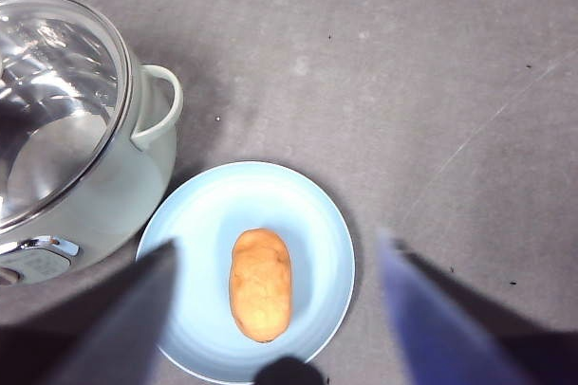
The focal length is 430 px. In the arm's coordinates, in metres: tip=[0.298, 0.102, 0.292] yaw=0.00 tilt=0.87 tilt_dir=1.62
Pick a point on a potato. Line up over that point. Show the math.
Potato: pixel (262, 283)
Going straight down, the gripper lands at: (295, 343)
Offset right in the picture ≈ -0.025 m
Offset up in the picture ≈ 0.039 m
Picture right, in the arm's axes = (cos(yaw), sin(yaw)) = (cos(0.00), sin(0.00)) = (1.000, 0.000)
Picture up, in the arm's axes = (-sin(yaw), cos(yaw)) = (0.000, 1.000)
Move = offset right · picture right + offset up · picture up = -0.025 · (1.000, 0.000) + 0.039 · (0.000, 1.000) = (-0.025, 0.039) m
Target = tip + move = (0.298, 0.102) + (-0.025, 0.039) = (0.273, 0.141) m
Length of the move = √((-0.025)² + 0.039²) = 0.046 m
Lined up to begin with (within 0.02 m)? 0.046 ≥ 0.02, so no
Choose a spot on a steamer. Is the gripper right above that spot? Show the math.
Steamer: pixel (114, 195)
Going straight down, the gripper lands at: (295, 343)
Offset right in the picture ≈ -0.142 m
Offset up in the picture ≈ 0.100 m
Picture right, in the arm's axes = (cos(yaw), sin(yaw)) = (cos(0.00), sin(0.00)) = (1.000, 0.000)
Picture up, in the arm's axes = (-sin(yaw), cos(yaw)) = (0.000, 1.000)
Move = offset right · picture right + offset up · picture up = -0.142 · (1.000, 0.000) + 0.100 · (0.000, 1.000) = (-0.142, 0.100) m
Target = tip + move = (0.298, 0.102) + (-0.142, 0.100) = (0.156, 0.202) m
Length of the move = √((-0.142)² + 0.100²) = 0.174 m
Lined up (within 0.02 m)? 0.174 ≥ 0.02, so no
